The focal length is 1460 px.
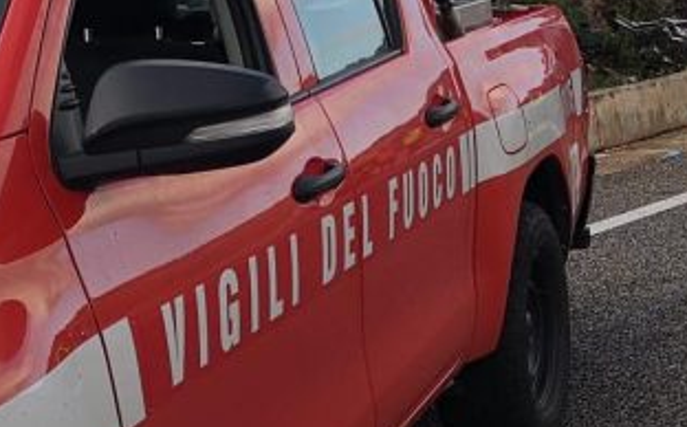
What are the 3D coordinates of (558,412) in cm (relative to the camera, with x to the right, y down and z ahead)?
(68, 63, 461)

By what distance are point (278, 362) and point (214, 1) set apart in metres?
0.85

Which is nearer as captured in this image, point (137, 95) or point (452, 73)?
point (137, 95)

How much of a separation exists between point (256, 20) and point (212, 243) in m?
0.74

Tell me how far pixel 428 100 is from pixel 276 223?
3.48 feet

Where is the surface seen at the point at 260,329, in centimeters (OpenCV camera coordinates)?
(-15, 21, 265)

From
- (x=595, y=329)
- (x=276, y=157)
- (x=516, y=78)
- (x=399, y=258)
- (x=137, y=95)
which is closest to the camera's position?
(x=137, y=95)

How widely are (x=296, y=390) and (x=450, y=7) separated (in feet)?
5.87

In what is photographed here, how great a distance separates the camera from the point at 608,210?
8.13m

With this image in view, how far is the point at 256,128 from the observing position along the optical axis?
7.72ft

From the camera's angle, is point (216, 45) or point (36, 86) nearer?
point (36, 86)

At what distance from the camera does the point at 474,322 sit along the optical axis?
13.0ft

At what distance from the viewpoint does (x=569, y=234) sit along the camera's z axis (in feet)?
16.1

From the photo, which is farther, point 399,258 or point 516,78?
point 516,78

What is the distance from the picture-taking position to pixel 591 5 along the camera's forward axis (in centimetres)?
1657

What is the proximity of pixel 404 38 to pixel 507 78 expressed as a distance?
1.95ft

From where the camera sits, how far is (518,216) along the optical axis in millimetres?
4283

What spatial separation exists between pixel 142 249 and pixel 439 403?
239 cm

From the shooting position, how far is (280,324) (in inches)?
108

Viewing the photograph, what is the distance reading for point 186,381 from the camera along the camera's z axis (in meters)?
2.41

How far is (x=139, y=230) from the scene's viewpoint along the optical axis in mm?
2349

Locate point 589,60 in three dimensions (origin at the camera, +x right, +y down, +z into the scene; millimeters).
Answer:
(2535, -1584, 14873)

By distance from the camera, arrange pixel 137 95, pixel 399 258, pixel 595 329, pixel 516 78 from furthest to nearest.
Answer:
1. pixel 595 329
2. pixel 516 78
3. pixel 399 258
4. pixel 137 95
